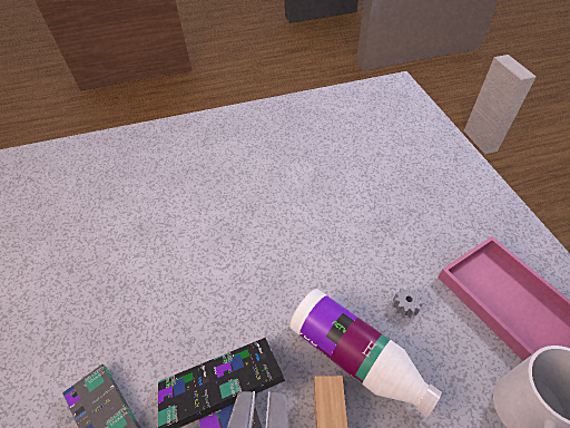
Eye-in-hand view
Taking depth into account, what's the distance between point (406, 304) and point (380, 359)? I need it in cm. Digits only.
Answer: 10
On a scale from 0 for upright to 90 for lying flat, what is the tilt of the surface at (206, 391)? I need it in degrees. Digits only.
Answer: 56
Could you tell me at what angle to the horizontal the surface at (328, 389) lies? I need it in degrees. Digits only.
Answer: 0
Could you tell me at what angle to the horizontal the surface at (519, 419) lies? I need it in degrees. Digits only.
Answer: 90
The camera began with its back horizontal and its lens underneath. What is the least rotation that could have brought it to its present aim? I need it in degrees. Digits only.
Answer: 39
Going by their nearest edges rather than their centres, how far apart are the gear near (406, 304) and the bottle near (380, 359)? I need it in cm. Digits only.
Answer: 5
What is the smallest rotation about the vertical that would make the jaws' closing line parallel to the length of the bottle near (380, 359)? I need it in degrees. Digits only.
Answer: 38
